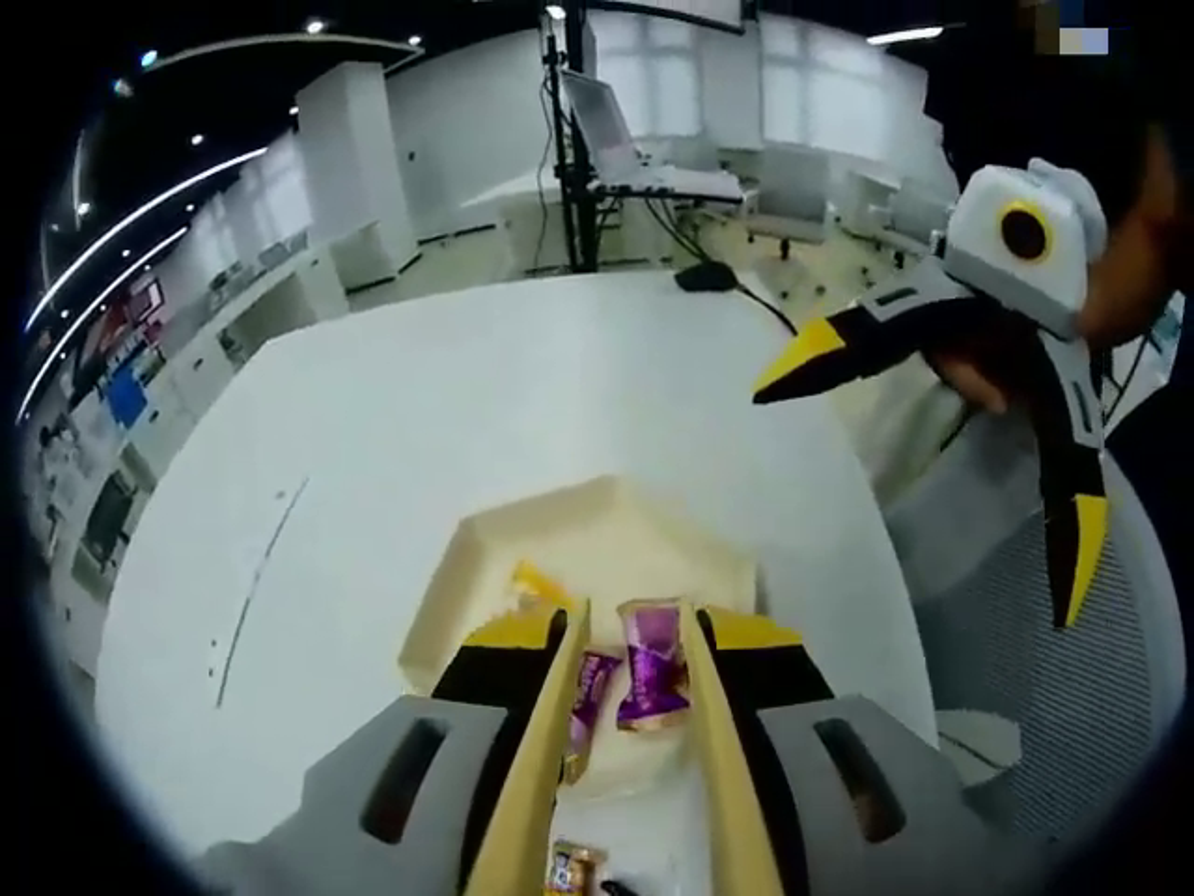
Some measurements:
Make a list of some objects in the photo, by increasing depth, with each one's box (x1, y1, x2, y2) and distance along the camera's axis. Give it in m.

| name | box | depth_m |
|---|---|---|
| purple candy wrapper | [618, 599, 690, 730] | 0.173 |
| purple candy wrapper | [563, 650, 621, 784] | 0.193 |
| yellow candy wrapper | [509, 560, 576, 612] | 0.227 |
| beige hexagonal tray | [399, 476, 756, 799] | 0.267 |
| laptop | [562, 71, 743, 203] | 0.612 |
| gray mesh chair | [888, 179, 950, 254] | 1.943 |
| white cabinet | [297, 252, 349, 321] | 2.045 |
| gray mesh chair | [746, 144, 830, 243] | 2.046 |
| gray mesh chair | [660, 138, 720, 172] | 3.288 |

